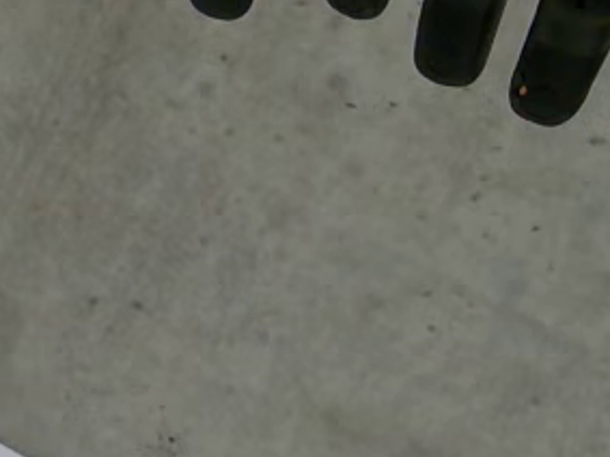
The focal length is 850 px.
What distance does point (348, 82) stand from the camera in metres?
0.692

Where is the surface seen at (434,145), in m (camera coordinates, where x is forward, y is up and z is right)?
(0.688, 0.063, 0.098)

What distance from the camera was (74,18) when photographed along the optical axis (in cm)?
70.4

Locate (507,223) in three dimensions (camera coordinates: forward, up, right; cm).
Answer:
(68.6, 0.2, 15.4)

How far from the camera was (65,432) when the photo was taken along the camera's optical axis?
71.0 cm

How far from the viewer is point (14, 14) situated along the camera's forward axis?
0.707m

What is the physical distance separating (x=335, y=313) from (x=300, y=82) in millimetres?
186

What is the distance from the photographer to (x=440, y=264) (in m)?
0.690

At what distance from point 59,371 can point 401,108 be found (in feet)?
1.176

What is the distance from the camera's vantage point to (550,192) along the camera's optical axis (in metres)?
0.684

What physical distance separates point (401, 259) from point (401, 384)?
101 millimetres

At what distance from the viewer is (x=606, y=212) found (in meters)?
0.681

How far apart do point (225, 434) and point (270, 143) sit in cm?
24.4

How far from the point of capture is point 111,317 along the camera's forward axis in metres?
0.707

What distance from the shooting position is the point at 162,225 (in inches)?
27.66

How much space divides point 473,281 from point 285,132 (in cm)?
18.9

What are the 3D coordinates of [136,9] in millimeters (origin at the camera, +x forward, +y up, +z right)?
(701, 178, -138)

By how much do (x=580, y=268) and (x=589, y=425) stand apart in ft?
0.406
